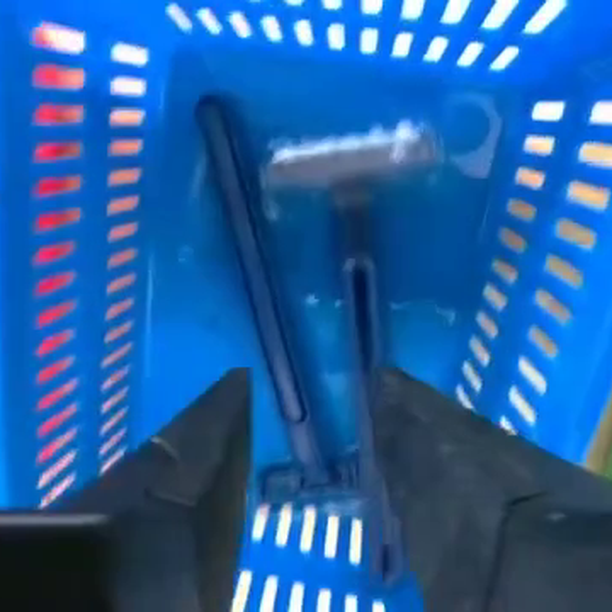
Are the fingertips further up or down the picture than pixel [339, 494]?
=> In the picture, the fingertips appear further up.
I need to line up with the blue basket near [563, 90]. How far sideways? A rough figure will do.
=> Approximately 5 cm to the right.
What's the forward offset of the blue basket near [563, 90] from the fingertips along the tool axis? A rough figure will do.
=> Around 2 cm to go.
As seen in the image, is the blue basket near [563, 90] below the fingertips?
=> No.
